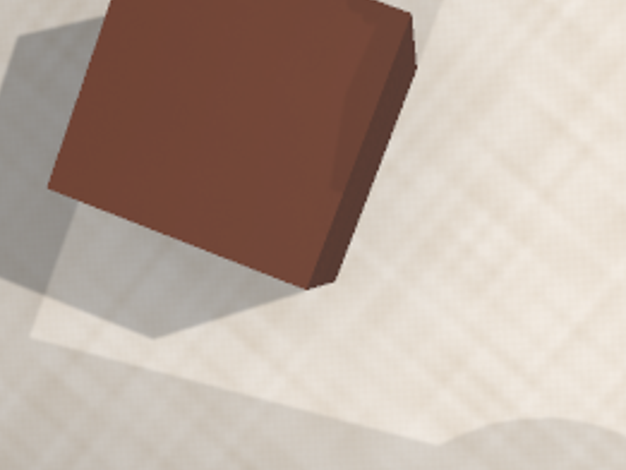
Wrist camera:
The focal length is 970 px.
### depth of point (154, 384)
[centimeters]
About 22.8 centimeters.

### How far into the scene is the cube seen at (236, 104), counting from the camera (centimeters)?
About 17.4 centimeters.

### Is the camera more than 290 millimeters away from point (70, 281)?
Nope.

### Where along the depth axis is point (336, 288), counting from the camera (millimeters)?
About 223 millimeters.

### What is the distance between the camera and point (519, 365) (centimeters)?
About 21.7 centimeters.

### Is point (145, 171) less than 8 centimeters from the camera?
Nope.

